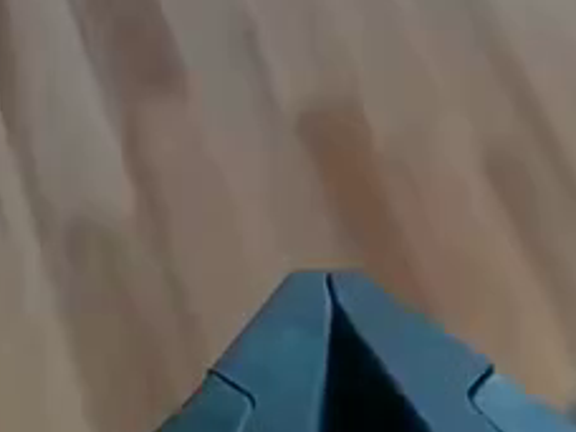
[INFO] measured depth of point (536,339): 40 centimetres
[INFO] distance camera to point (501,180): 43 centimetres
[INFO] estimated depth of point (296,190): 38 centimetres
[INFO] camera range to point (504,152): 44 centimetres
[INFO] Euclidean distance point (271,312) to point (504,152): 37 centimetres
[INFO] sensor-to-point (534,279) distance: 41 centimetres
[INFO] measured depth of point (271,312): 9 centimetres
